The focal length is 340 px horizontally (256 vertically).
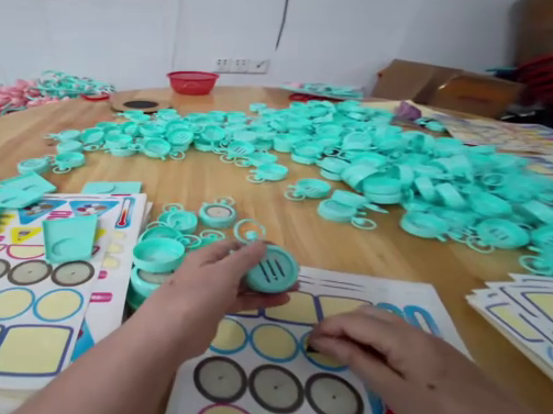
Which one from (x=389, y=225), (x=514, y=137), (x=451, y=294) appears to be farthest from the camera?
(x=514, y=137)

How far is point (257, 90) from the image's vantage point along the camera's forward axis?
3.729 feet

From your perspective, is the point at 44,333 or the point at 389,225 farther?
the point at 389,225

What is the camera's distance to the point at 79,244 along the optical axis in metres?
0.310

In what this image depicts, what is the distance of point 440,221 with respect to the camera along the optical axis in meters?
0.513

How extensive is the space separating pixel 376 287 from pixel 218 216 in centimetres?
19.0

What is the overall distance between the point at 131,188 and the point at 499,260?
44.8 centimetres

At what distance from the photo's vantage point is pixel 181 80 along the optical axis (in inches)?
39.06

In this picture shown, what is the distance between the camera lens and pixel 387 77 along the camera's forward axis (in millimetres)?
1702

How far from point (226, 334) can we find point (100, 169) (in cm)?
38.6

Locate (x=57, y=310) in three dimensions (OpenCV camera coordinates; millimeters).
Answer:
(-169, 110, 245)

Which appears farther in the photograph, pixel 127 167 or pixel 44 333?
pixel 127 167

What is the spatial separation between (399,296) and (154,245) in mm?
238

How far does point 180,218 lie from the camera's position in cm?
36.9

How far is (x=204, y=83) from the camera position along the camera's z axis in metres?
1.034

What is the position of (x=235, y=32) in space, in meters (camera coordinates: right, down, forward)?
(-0.166, -0.994, 1.406)

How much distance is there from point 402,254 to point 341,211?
0.093 m

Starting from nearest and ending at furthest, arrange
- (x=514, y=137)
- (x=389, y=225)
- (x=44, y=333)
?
(x=44, y=333), (x=389, y=225), (x=514, y=137)

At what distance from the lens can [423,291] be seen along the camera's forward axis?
395mm

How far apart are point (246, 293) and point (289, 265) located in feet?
0.154

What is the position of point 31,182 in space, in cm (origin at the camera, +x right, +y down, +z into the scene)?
(-35.0, -4.3, 42.8)

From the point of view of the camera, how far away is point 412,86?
149.5 centimetres

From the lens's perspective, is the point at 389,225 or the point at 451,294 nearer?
the point at 451,294
